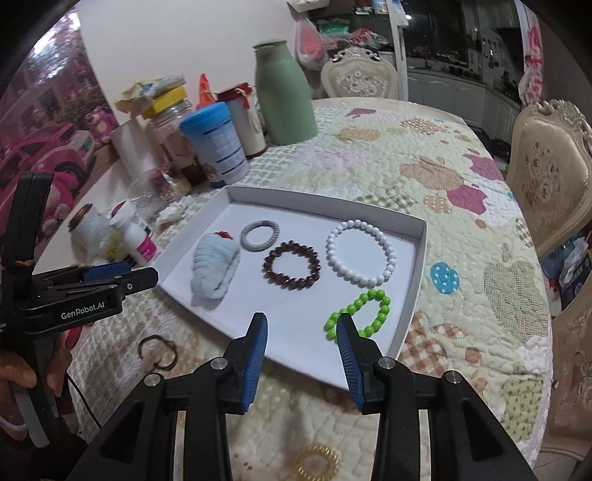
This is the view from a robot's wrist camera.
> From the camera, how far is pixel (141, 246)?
13.2 in
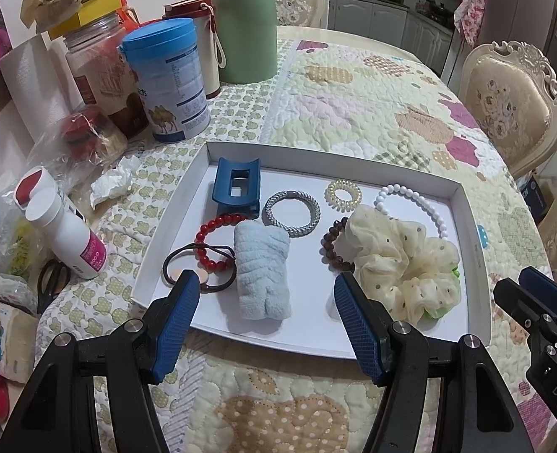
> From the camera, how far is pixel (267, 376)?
7.6 in
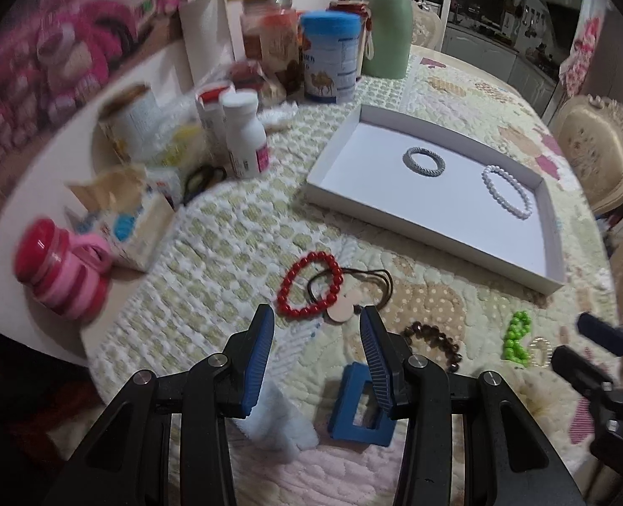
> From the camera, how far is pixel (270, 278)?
9.9 in
